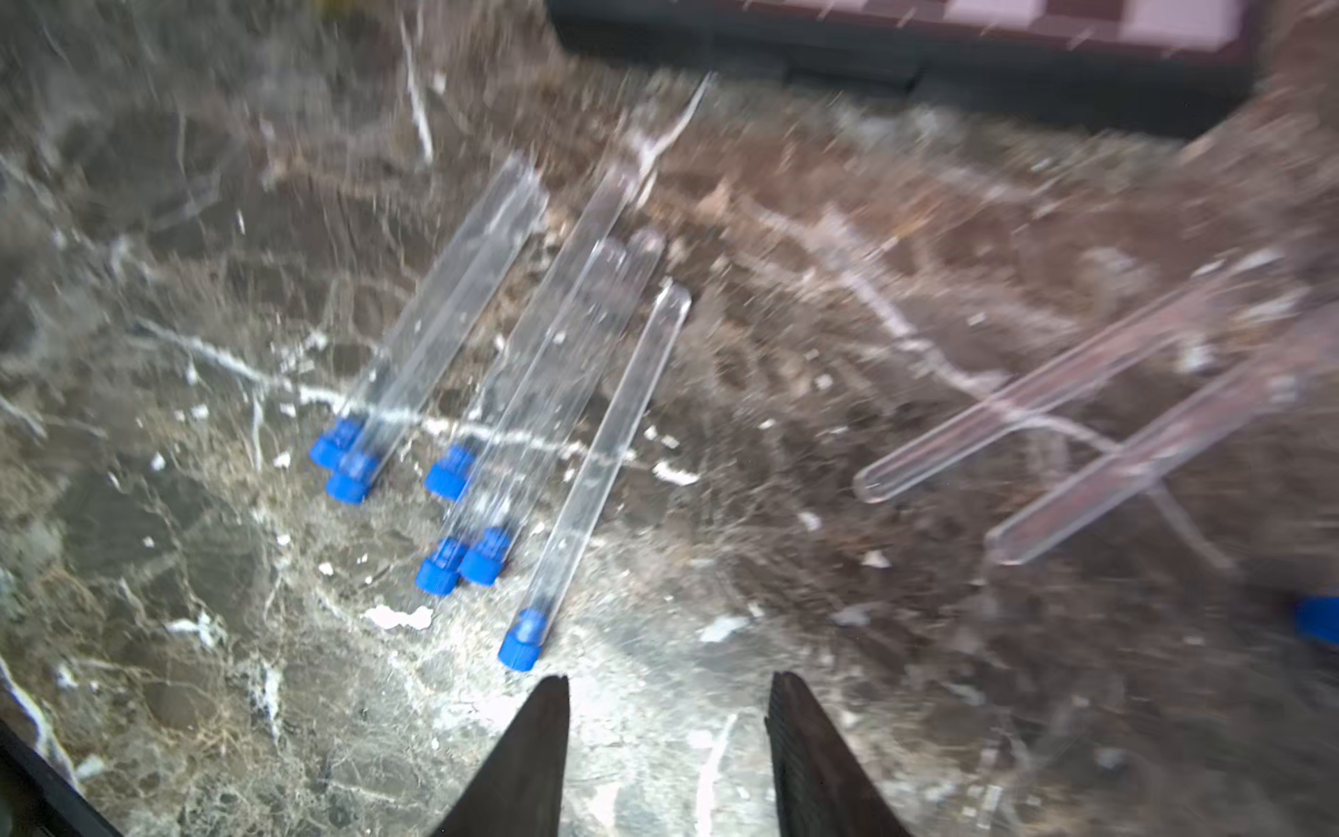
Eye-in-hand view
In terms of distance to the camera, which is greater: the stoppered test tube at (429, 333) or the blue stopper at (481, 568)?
stoppered test tube
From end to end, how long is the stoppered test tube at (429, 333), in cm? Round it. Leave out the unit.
17
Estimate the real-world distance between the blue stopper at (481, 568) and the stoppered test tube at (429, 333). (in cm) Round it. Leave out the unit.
11
